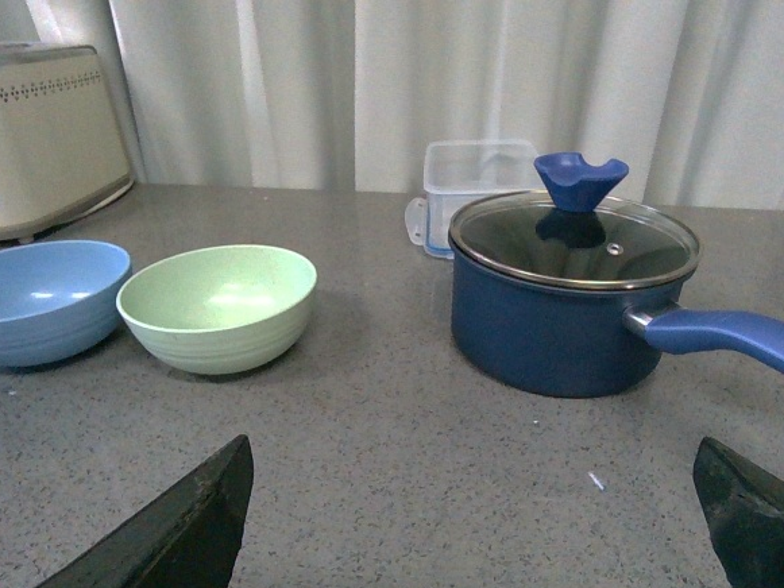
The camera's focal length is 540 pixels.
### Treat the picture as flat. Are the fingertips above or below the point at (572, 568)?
above

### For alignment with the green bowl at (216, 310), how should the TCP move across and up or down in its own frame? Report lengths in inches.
left by 6.8 in, down by 5.2 in

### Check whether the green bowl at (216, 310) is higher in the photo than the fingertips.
yes

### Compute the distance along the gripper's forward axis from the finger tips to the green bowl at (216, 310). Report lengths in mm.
about 306 mm

